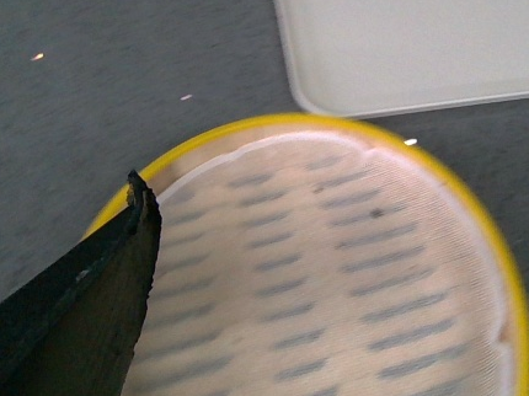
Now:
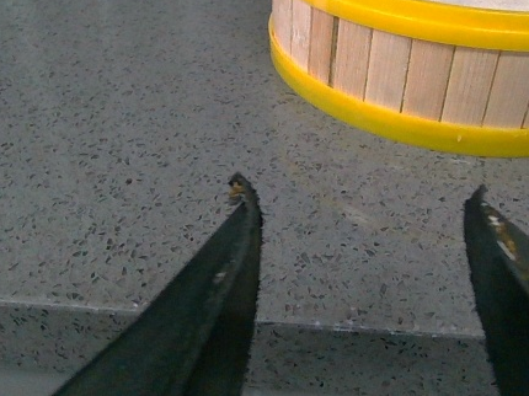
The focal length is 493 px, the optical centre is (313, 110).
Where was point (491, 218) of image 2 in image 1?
on the gripper
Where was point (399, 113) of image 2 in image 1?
out of view
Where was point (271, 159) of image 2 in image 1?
out of view
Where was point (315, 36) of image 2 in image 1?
out of view
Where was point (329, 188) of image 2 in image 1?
out of view
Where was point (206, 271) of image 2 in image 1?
on the gripper
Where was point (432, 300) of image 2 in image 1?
out of view
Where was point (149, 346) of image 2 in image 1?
on the gripper
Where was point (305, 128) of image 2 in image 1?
out of view
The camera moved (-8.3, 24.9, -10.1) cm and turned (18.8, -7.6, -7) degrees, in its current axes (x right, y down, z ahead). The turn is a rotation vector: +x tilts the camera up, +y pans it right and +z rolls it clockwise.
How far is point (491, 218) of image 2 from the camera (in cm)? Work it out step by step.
Same point in image 1: it moves with the camera, so can't triangulate
Depth by eye: about 8.9 cm
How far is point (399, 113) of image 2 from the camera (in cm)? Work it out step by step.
Same point in image 1: out of view, so can't triangulate
Depth by eye: about 22.3 cm
